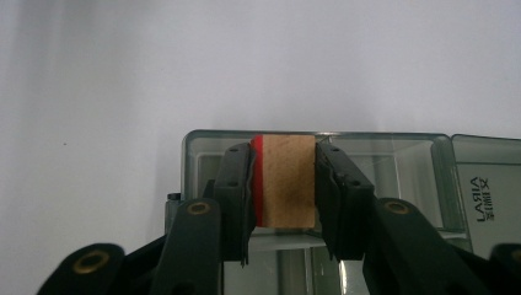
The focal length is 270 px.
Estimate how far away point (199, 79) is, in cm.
16.2
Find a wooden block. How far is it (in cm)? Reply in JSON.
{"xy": [284, 162], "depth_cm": 8.5}
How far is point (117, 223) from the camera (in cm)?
13.8
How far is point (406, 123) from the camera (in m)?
0.181
